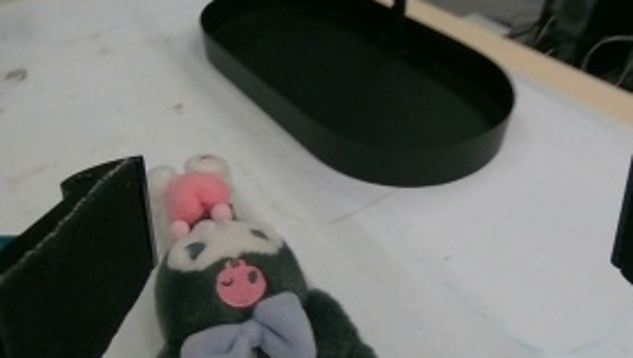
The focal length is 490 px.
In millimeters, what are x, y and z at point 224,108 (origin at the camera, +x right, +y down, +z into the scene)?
(-69, -53, 367)

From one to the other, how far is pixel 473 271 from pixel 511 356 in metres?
0.05

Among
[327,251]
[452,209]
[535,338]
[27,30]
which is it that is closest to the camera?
[535,338]

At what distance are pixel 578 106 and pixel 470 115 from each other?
86 millimetres

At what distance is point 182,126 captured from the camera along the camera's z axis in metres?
0.35

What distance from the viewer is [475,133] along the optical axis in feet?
1.10

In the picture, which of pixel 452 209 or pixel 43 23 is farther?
pixel 43 23

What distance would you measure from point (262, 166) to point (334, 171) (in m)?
0.05

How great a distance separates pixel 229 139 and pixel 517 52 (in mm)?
298

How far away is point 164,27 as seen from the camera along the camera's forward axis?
0.47 m

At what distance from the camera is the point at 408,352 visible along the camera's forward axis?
0.22 m

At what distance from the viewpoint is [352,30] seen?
45.6 cm

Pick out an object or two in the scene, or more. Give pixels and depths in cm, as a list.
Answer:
- toy [238,316]: 18.6 cm

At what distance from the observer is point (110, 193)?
7.8cm

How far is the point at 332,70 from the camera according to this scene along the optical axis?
15.88 inches

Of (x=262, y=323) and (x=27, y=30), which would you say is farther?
(x=27, y=30)

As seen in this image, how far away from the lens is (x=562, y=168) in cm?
30.7

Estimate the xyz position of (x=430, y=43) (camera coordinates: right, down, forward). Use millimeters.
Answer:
(95, -113, 397)
